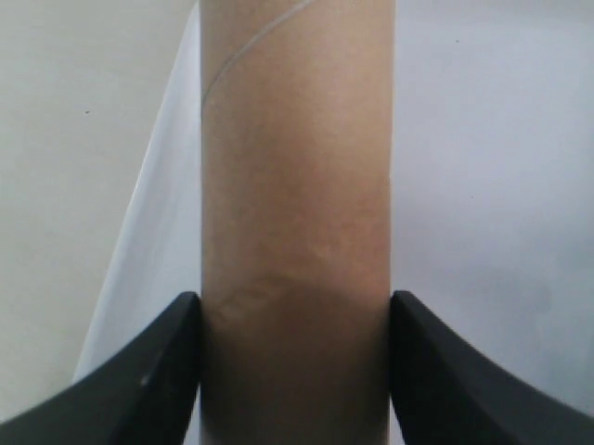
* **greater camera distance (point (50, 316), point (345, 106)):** point (50, 316)
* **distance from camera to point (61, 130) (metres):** 0.25
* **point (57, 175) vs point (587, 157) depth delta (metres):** 0.10
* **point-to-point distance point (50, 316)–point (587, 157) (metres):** 0.24
